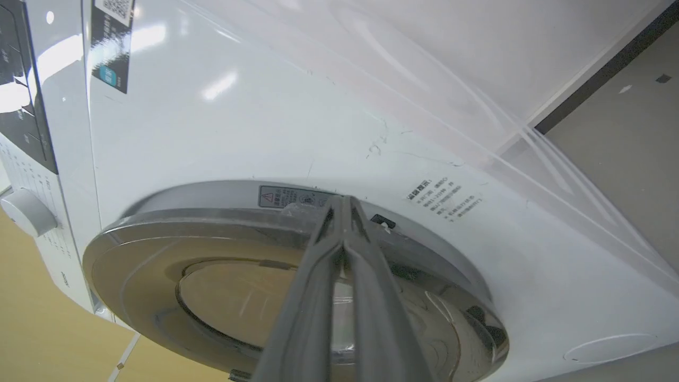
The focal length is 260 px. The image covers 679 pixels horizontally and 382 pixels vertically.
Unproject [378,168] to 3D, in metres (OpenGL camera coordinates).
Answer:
(0.026, 0.013, -0.176)

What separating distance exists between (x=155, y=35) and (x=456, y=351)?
35.2cm

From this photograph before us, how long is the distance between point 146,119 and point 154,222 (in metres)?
0.071

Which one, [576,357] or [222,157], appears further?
[576,357]

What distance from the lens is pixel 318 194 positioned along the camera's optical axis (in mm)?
196

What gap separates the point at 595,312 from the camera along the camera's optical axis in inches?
10.95

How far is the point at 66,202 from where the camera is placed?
24.9cm

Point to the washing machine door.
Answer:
(212, 249)

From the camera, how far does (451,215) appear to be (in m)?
0.198

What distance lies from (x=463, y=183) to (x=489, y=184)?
0.018 m

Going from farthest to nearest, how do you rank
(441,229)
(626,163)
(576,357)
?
1. (626,163)
2. (576,357)
3. (441,229)

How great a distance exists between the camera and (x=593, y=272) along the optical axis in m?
0.234

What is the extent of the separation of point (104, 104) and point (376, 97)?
0.182m

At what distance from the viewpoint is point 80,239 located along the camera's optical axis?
28.9 cm

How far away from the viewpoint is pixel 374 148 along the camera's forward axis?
167 mm

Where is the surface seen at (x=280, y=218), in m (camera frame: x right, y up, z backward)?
(-0.037, -0.019, -0.166)

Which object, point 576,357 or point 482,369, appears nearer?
point 482,369

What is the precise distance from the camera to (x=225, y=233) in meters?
0.169
